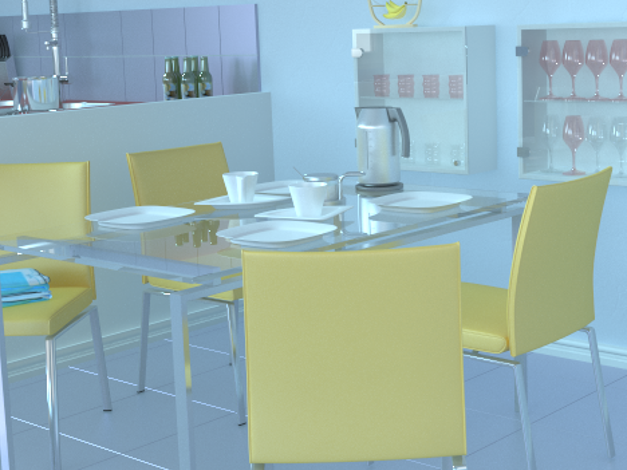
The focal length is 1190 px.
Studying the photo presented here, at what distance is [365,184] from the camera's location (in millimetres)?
3223

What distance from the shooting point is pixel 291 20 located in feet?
13.9

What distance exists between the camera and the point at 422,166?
372cm

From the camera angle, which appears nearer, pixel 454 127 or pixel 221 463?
pixel 221 463

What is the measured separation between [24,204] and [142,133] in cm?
79

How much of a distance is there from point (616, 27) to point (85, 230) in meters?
1.52

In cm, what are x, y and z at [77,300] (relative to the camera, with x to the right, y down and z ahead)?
(-60, 17, 305)

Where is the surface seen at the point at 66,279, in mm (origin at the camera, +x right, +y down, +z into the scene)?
(-660, 117, 3214)

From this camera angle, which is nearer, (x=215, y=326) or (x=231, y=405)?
(x=231, y=405)

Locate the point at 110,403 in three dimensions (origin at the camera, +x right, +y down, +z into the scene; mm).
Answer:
(-560, 466, 3325)

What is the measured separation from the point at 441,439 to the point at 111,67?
3.32 meters

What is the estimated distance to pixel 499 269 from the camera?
3.78 m

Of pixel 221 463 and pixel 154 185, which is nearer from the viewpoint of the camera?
pixel 221 463

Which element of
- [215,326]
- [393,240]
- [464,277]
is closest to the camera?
[393,240]

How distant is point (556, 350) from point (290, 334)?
6.33 ft

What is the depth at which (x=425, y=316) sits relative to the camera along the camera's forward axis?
1897 millimetres

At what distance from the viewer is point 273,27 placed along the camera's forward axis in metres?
4.29

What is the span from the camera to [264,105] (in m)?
4.33

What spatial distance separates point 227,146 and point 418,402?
2.39m

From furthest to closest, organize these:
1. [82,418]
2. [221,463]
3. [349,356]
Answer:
[82,418] → [221,463] → [349,356]

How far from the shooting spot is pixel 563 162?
11.0 feet

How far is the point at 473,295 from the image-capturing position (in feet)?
9.45

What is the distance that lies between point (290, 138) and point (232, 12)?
53cm
